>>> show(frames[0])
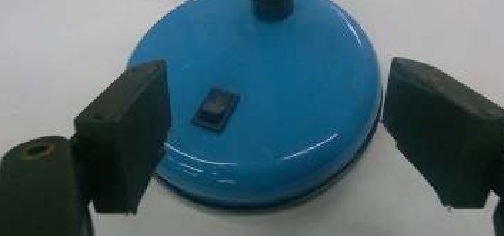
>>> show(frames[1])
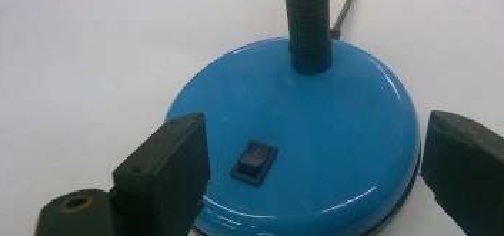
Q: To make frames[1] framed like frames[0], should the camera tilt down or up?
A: Down.
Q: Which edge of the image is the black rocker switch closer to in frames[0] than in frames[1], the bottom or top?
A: Top.
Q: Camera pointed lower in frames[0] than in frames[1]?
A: Yes.
